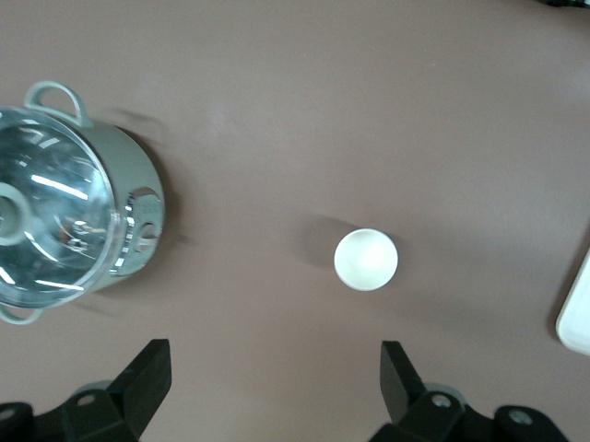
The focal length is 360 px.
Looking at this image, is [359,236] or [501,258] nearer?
[359,236]

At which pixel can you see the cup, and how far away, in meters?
(366,261), 0.459 meters

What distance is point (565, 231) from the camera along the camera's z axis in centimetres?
49.5

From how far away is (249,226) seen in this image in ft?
1.765

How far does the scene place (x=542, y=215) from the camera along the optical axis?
495mm

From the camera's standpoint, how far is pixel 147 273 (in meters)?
0.564

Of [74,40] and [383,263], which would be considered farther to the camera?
[74,40]

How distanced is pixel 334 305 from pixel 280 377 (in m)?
0.147

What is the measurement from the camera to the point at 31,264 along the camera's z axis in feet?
1.601

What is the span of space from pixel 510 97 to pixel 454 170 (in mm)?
120

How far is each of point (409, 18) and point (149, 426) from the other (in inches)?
29.53

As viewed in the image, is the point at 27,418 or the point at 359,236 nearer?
the point at 27,418

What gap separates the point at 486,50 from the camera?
1.561ft

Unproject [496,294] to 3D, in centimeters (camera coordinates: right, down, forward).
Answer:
(28.8, 10.1, 51.5)

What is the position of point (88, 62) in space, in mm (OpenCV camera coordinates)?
(-313, -244, 529)

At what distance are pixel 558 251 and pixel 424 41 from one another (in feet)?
1.140

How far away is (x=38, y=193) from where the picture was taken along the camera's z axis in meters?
0.480

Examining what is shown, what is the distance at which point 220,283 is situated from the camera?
554mm
